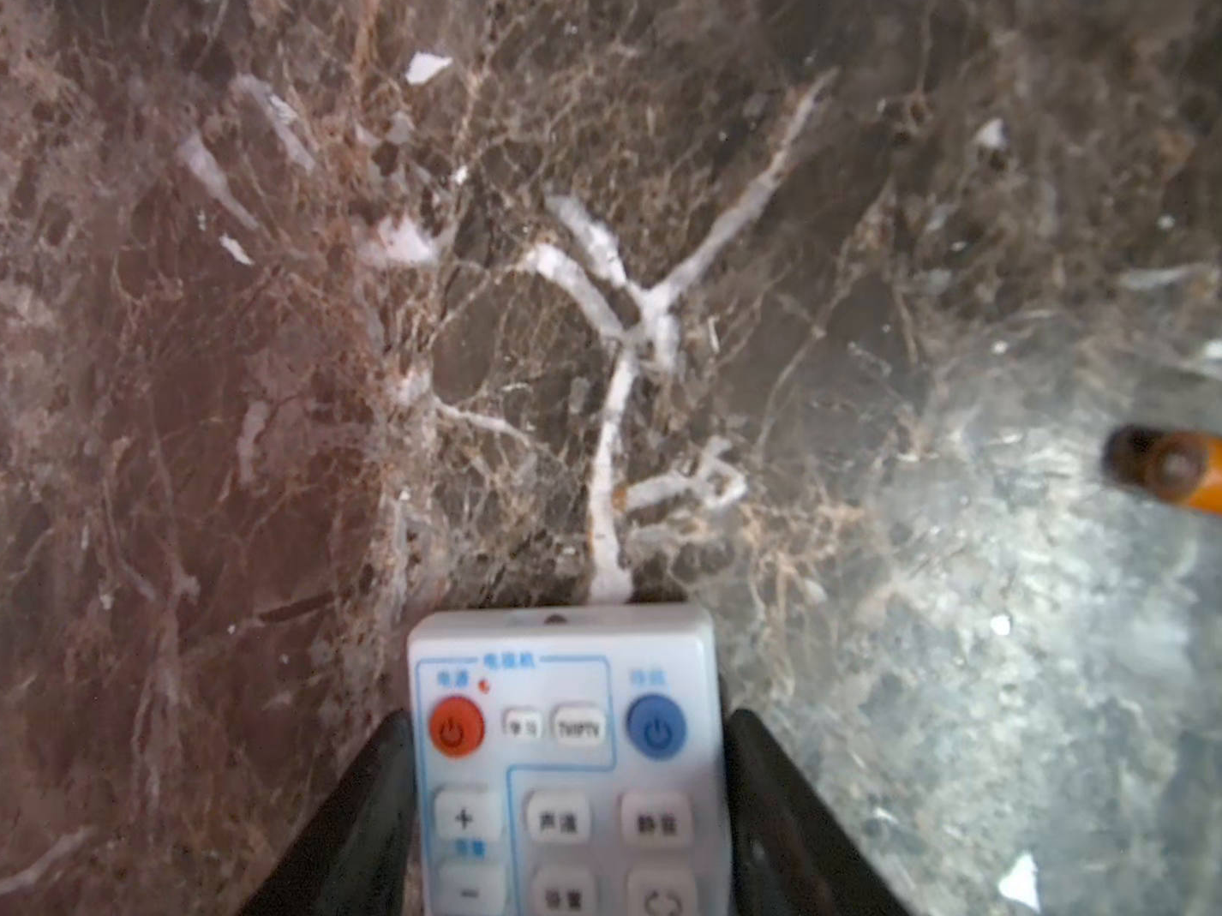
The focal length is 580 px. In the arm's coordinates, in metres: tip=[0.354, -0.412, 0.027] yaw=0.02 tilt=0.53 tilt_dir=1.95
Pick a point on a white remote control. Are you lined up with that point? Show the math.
White remote control: pixel (565, 702)
Going straight down, the gripper lands at: (563, 744)
Gap right in the picture ≈ 0.002 m
Gap up in the picture ≈ 0.010 m
Picture right, in the arm's axes = (cos(yaw), sin(yaw)) = (cos(0.02), sin(0.02)) = (1.000, 0.020)
Picture up, in the arm's axes = (-sin(yaw), cos(yaw)) = (-0.020, 1.000)
Move = gap right × picture right + gap up × picture up = 0.002 × (1.000, 0.020) + 0.010 × (-0.020, 1.000) = (0.002, 0.010) m
New position = tip + move = (0.354, -0.412) + (0.002, 0.010) = (0.356, -0.402) m
Distance to move = √(0.002² + 0.010²) = 0.010 m
Lined up (within 0.02 m)? 0.010 < 0.02, so yes
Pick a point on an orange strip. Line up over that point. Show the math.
Orange strip: pixel (1211, 459)
Going straight down, the gripper lands at: (563, 744)
Gap right in the picture ≈ 0.091 m
Gap up in the picture ≈ 0.044 m
Picture right, in the arm's axes = (cos(yaw), sin(yaw)) = (cos(0.02), sin(0.02)) = (1.000, 0.020)
Picture up, in the arm's axes = (-sin(yaw), cos(yaw)) = (-0.020, 1.000)
Move = gap right × picture right + gap up × picture up = 0.091 × (1.000, 0.020) + 0.044 × (-0.020, 1.000) = (0.090, 0.046) m
New position = tip + move = (0.354, -0.412) + (0.090, 0.046) = (0.444, -0.366) m
Distance to move = √(0.090² + 0.046²) = 0.101 m
Already lined up (within 0.02 m)? 0.101 ≥ 0.02, so no
